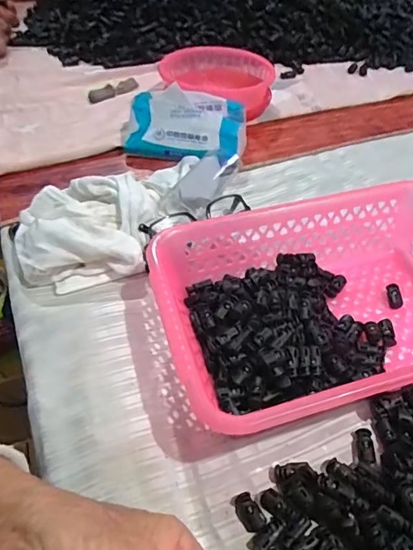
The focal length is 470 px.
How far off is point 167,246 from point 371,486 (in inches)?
10.50

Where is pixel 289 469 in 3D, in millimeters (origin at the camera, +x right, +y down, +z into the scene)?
(63, 146, 334)

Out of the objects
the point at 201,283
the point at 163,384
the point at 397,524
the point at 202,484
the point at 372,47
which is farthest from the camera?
the point at 372,47

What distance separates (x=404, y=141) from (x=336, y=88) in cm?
19.4

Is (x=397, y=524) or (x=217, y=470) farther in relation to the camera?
(x=217, y=470)

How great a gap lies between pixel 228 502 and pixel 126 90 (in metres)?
0.703

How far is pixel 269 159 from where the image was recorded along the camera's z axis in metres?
0.668

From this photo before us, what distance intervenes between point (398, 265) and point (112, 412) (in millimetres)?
330

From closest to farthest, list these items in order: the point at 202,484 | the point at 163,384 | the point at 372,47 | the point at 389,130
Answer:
the point at 202,484 → the point at 163,384 → the point at 389,130 → the point at 372,47

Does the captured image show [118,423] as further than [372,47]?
No

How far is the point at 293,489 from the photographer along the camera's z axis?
1.034ft

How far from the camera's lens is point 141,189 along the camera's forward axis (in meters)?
0.527

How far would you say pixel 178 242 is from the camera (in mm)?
444

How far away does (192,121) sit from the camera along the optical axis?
0.641 metres

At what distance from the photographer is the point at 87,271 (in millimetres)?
489

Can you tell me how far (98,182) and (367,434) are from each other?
373 millimetres

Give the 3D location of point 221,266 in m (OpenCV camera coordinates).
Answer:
(0.015, -0.007, 0.466)

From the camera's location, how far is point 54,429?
381 millimetres

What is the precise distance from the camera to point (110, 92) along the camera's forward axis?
809 mm

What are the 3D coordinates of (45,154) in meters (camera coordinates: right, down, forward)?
(-0.217, -0.162, 0.677)

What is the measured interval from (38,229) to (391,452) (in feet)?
1.265

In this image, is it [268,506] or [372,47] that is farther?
[372,47]

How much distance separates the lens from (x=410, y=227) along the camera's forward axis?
0.497 metres
